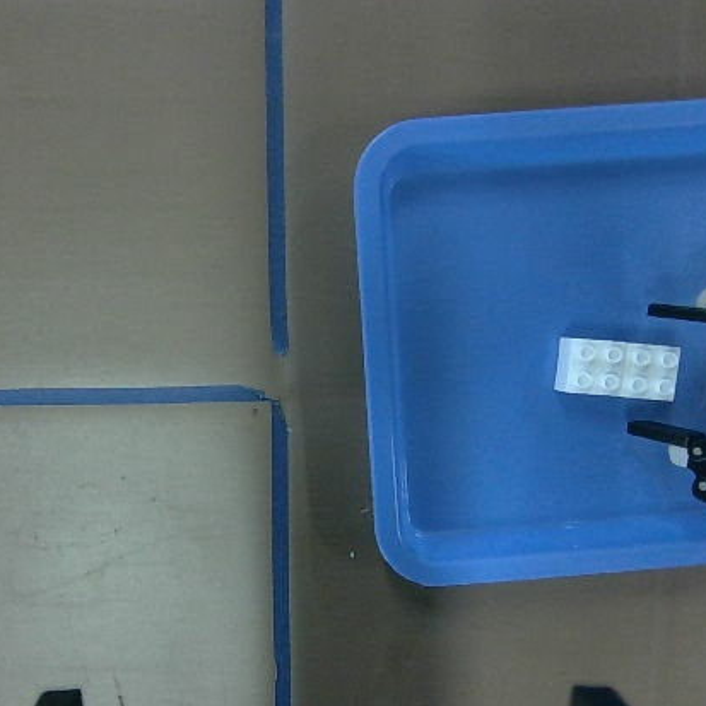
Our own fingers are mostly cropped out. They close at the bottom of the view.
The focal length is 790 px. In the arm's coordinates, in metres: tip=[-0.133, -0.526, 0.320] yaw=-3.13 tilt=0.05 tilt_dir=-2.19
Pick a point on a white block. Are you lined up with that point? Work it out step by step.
White block: pixel (594, 366)
Where the gripper would land: (277, 468)
Offset right in the image ≈ 0.187 m
Offset up in the image ≈ 0.058 m
Image right, in the arm's axes = (cos(yaw), sin(yaw)) = (cos(-3.13), sin(-3.13)) = (-1.000, -0.012)
Image up, in the arm's axes = (-sin(yaw), cos(yaw)) = (0.012, -1.000)
Move = offset right × image right + offset up × image up = 0.187 × (-1.000, -0.012) + 0.058 × (0.012, -1.000) = (-0.186, -0.060) m
Target = tip + move = (-0.133, -0.526) + (-0.186, -0.060) = (-0.319, -0.586) m
Distance to move = √((-0.186)² + (-0.060)²) = 0.195 m
Lined up (within 0.02 m)? 0.195 ≥ 0.02, so no
